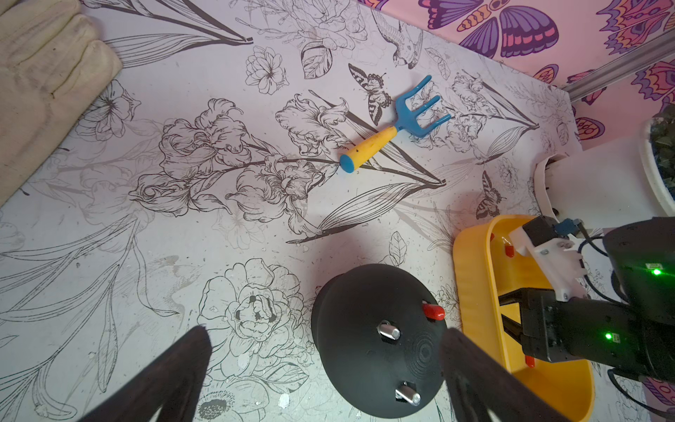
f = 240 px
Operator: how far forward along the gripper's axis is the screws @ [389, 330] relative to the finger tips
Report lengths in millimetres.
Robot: 52
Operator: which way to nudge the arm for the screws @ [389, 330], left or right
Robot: right
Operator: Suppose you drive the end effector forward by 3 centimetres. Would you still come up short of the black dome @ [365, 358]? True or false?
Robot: true
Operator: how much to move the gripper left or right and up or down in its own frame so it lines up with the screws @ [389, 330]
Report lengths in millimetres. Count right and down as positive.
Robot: (46, 63)
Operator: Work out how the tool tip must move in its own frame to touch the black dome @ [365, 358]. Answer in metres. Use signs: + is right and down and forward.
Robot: (0.029, 0.082, 0.045)
